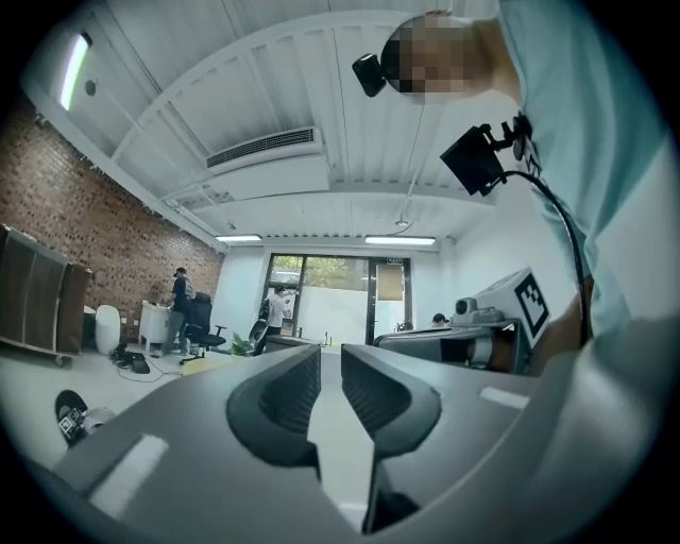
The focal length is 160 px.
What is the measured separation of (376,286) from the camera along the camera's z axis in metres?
3.628

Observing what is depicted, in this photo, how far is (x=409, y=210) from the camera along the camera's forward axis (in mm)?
2513

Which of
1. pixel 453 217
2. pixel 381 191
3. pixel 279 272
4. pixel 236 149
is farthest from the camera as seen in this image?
pixel 279 272

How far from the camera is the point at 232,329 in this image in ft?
11.198

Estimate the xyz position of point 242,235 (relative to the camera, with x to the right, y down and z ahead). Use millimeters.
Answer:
(-1943, -682, 2978)

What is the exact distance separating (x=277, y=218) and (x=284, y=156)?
1752 millimetres

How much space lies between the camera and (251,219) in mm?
3141

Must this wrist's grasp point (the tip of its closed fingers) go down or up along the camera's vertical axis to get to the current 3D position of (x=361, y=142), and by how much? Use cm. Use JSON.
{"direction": "up", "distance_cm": 145.1}

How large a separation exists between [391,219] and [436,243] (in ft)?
4.657

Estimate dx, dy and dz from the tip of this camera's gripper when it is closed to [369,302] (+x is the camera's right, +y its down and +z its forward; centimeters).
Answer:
(70.3, 71.0, 343.0)

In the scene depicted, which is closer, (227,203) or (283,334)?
(227,203)

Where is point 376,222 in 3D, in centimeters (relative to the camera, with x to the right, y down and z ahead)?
(74.5, -88.3, 296.1)

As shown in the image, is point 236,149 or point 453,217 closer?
point 236,149

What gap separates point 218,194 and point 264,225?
3.873 ft

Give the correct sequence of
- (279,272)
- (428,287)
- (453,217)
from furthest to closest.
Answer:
(279,272) > (428,287) > (453,217)

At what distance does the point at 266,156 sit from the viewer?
1.424 m

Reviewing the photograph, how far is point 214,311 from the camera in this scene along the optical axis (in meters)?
3.606

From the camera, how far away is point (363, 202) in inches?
97.05

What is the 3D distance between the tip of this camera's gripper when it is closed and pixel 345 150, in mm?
2077

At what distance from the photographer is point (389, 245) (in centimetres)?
348.4

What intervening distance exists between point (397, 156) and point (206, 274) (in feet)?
15.508

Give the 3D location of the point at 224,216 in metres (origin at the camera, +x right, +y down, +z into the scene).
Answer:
(-2.489, -1.157, 3.023)

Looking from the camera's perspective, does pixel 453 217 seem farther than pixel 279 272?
No

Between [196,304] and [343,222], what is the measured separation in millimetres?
3075

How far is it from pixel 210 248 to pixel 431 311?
5566 mm

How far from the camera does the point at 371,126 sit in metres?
1.313

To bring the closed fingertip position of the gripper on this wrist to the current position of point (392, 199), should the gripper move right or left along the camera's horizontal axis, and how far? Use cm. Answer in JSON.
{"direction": "right", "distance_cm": 84.9}
